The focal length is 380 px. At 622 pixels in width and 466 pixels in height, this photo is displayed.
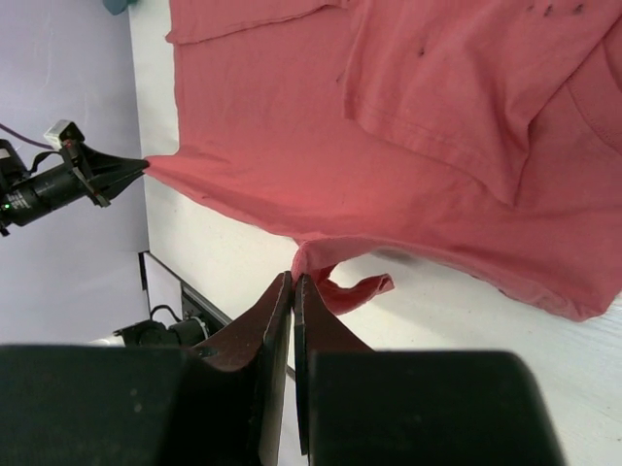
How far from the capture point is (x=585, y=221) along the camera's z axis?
22.5 centimetres

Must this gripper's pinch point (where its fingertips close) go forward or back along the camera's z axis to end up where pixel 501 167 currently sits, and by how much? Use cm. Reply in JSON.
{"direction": "forward", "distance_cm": 9.6}

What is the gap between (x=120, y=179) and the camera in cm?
57.9

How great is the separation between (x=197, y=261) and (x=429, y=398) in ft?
2.241

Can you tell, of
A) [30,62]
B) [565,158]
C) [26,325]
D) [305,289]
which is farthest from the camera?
[26,325]

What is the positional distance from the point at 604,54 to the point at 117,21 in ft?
2.666

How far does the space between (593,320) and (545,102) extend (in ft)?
0.454

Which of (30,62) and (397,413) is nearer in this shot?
(397,413)

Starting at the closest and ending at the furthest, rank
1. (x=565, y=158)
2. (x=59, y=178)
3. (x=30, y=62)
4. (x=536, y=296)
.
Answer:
(x=565, y=158) → (x=536, y=296) → (x=59, y=178) → (x=30, y=62)

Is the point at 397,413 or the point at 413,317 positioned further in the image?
the point at 413,317

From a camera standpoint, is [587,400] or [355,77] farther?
[355,77]

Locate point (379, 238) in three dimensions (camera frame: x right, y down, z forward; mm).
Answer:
(61, -1, 343)

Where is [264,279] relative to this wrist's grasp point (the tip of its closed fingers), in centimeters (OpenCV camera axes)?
(-5.7, 3.8, 37.1)

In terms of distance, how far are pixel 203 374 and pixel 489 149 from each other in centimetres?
25.9

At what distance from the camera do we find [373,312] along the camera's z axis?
0.378 meters

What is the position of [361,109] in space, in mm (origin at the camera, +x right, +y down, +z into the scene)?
(43, -112, 327)

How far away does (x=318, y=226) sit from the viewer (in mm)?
400

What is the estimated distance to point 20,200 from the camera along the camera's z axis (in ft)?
1.786

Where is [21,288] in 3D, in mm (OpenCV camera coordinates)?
(-576, 99, 748)

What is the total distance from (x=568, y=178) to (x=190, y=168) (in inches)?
19.30

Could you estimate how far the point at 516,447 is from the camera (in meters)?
0.029

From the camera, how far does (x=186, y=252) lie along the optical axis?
28.00 inches

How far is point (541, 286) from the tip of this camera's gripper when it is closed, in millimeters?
184

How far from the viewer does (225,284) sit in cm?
61.0

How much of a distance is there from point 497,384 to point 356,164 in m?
0.333

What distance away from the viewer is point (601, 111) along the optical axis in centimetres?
20.8

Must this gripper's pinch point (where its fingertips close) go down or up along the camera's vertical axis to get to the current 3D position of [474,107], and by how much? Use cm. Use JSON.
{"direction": "up", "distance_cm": 10.5}
